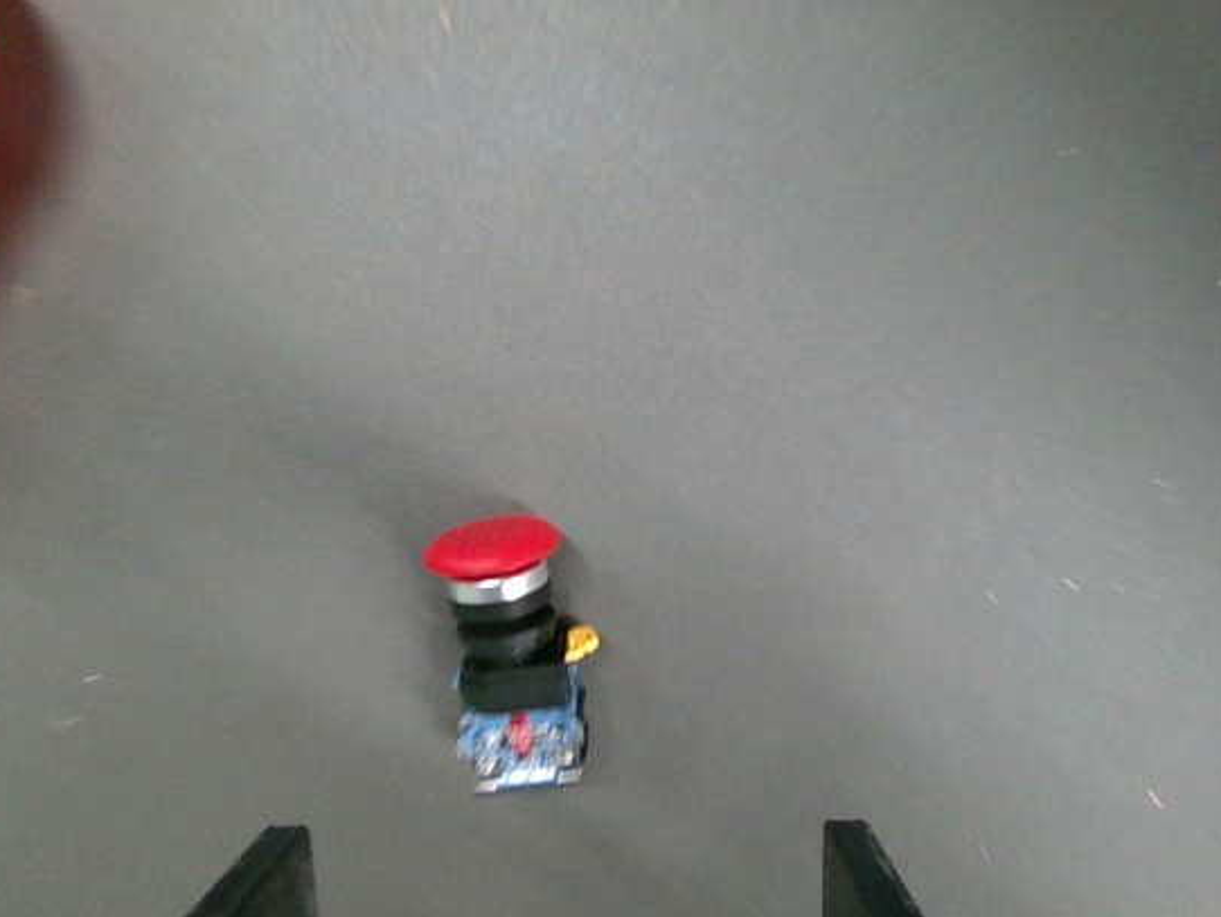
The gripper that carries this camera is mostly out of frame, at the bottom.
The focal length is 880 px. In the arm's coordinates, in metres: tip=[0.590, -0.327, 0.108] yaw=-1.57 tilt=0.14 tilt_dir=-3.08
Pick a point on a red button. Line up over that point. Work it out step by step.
Red button: at (507, 546)
Spot straight below the gripper: (589, 674)
Offset right in the image: about -0.021 m
Offset up in the image: about 0.044 m
Image right, in the arm's axes = (cos(yaw), sin(yaw)) = (cos(-1.57), sin(-1.57)) = (0.001, -1.000)
Image up, in the arm's axes = (-sin(yaw), cos(yaw)) = (1.000, 0.001)
Move = offset right * image right + offset up * image up = -0.021 * (0.001, -1.000) + 0.044 * (1.000, 0.001) = (0.044, 0.021) m
New position = tip + move = (0.590, -0.327) + (0.044, 0.021) = (0.634, -0.306) m
Distance to move = sqrt(0.044^2 + 0.021^2) = 0.049 m
Lined up before moving (within 0.02 m)? 0.049 >= 0.02, so no
